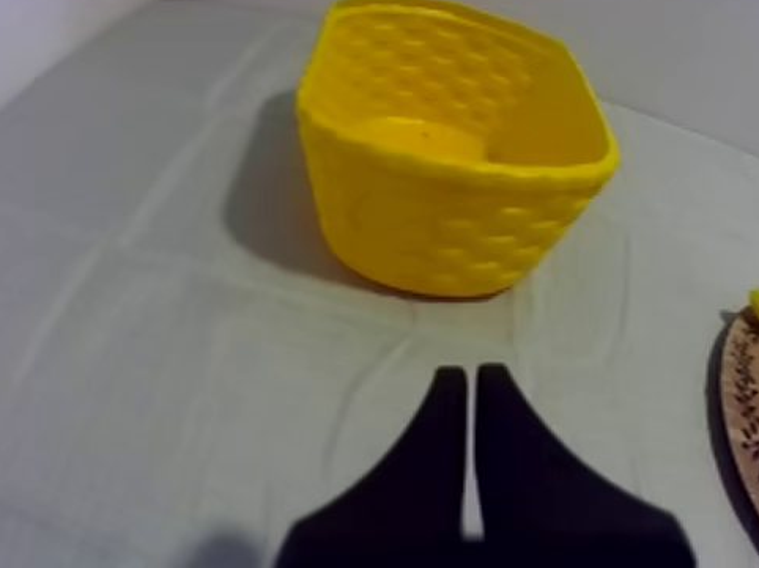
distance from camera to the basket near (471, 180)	30.7 centimeters
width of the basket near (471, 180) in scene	17.3 centimeters
